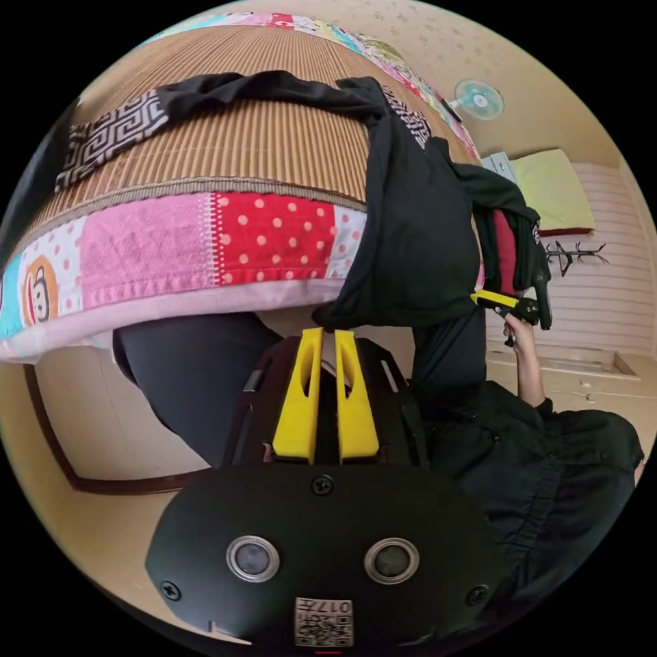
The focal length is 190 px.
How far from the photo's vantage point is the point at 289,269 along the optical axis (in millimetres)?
238

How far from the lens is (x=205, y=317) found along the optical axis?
0.190 meters

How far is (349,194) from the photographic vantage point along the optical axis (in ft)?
0.769

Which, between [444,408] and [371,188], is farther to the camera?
[444,408]

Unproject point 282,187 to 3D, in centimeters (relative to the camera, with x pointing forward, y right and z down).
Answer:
(18.5, -5.9, -17.6)

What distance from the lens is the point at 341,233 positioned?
24.8 cm

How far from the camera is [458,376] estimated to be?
58.5cm

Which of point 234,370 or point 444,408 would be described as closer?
point 234,370

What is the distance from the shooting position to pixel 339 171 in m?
0.224

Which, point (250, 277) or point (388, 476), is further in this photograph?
point (250, 277)

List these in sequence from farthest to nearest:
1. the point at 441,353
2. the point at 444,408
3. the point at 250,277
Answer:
the point at 441,353
the point at 444,408
the point at 250,277

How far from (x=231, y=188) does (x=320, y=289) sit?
19.4 cm

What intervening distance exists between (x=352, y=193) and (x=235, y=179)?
0.536 feet

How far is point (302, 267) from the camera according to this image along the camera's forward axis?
0.248 m

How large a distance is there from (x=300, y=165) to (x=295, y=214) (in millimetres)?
80

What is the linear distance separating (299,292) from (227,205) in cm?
15.1

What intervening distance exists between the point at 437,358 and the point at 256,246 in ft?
2.156

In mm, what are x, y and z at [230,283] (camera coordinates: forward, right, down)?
(200, -116, -61)

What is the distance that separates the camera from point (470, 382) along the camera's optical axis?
563 mm

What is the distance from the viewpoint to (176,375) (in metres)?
0.169

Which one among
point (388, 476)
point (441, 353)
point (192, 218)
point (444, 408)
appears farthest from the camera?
point (441, 353)

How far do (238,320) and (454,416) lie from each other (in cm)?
48.5

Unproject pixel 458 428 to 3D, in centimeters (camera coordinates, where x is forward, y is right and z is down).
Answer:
(33.6, 27.2, 19.7)
